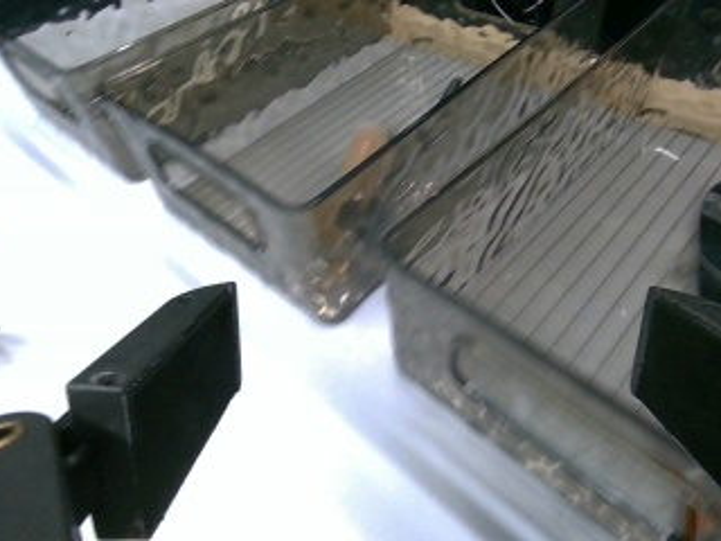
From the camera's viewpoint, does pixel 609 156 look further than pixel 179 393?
Yes

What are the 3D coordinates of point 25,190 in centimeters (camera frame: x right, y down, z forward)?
(-22.0, -5.3, 33.3)

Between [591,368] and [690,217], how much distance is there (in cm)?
11.3

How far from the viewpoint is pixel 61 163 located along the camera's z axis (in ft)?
1.144

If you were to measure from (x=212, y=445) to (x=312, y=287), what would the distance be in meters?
0.076

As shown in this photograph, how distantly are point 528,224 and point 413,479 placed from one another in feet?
0.475

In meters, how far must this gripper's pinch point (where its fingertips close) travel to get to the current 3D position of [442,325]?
0.044

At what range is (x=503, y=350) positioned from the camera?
0.136 metres

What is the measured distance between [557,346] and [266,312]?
13.6cm

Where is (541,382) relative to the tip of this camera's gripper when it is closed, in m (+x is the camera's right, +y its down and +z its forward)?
(0.034, 0.024, 0.019)

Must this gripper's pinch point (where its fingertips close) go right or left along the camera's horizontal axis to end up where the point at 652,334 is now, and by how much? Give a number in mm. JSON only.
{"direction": "right", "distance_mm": 39}

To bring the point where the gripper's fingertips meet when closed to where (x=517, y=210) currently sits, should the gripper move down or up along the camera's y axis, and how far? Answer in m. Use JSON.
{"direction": "up", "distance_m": 0.036}

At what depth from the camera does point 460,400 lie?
18.1cm

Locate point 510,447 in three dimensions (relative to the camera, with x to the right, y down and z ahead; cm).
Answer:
(5.4, 6.4, 17.4)

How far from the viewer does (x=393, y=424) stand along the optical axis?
19.7 cm

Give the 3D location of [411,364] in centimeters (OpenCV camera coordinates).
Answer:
(2.0, 3.7, 19.4)

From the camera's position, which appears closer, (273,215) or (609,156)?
(273,215)

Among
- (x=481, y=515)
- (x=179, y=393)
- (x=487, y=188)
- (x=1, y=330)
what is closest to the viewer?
(x=179, y=393)

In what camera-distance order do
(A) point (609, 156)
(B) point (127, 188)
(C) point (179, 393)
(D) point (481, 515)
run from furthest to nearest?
(B) point (127, 188) → (A) point (609, 156) → (D) point (481, 515) → (C) point (179, 393)

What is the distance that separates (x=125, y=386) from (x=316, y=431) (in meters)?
0.147

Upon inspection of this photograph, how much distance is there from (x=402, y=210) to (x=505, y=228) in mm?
53

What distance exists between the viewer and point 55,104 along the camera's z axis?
0.339 m

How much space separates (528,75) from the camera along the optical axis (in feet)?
0.839

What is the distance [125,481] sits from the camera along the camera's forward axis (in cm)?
6.4

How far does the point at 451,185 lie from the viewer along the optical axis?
17.5 centimetres

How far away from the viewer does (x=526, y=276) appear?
0.776 feet
